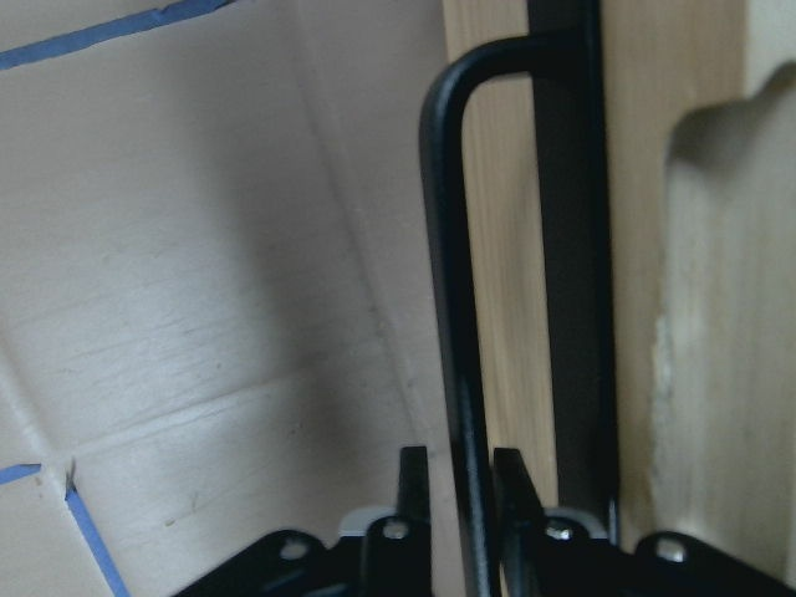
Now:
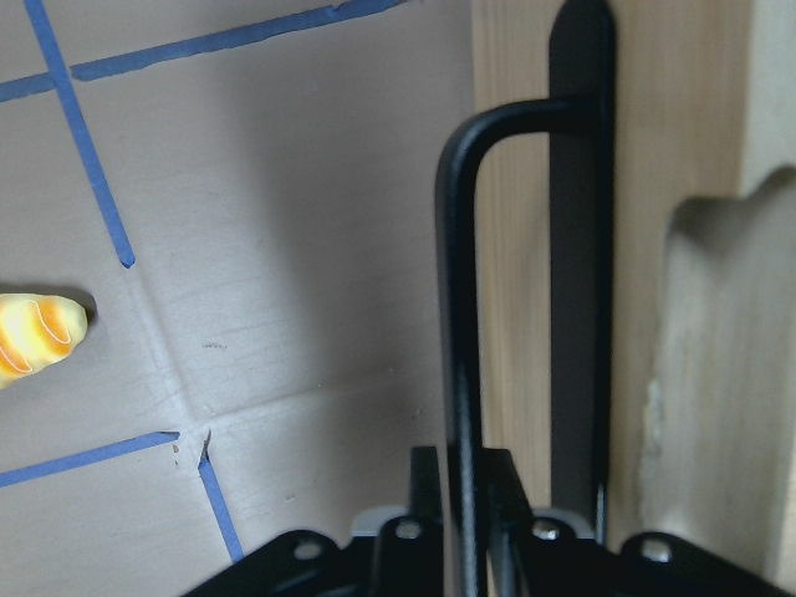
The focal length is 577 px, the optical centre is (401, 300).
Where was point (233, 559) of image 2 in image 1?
[114, 591]
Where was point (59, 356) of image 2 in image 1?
out of view
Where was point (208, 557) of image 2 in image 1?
[88, 591]
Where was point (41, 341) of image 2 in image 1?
out of view
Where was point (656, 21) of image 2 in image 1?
out of view
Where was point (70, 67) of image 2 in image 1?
out of view
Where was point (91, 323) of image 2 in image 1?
out of view
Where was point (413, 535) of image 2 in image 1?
on the gripper
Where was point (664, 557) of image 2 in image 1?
on the gripper
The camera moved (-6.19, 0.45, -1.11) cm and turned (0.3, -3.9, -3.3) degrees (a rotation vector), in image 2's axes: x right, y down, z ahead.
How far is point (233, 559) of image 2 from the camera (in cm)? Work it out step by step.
Same point in image 1: (114, 591)
Lens distortion: small
Without the rotation = (114, 591) rotated by (-0.3, 3.9, 3.3) degrees = (145, 570)
Parallax in x = 145 - 233 = -88 px
Pixels from centre = 145 - 401 = -256 px
Depth = (focal length * move right - pixels from centre * move ahead) / parallax = (577 * (-6.19) - (-256) * (-1.11)) / (-88) = (-3571.63 - 284.16) / (-88) = -3855.79 / (-88) = 43.8 cm
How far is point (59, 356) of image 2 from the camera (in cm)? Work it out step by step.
Same point in image 1: out of view, so can't triangulate
Estimated depth ≈ 35.8 cm
